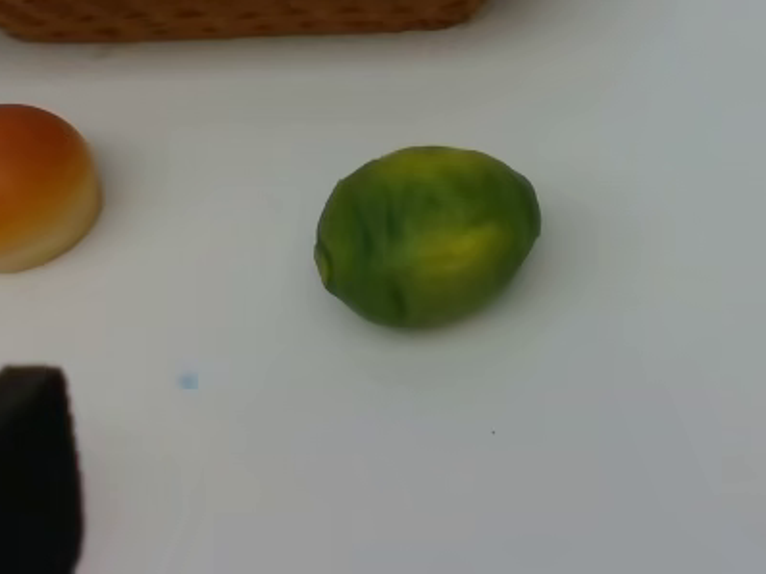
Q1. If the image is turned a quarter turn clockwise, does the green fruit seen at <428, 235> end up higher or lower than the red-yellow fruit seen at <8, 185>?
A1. Lower.

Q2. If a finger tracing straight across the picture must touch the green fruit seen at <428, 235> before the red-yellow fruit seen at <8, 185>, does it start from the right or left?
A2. Right.

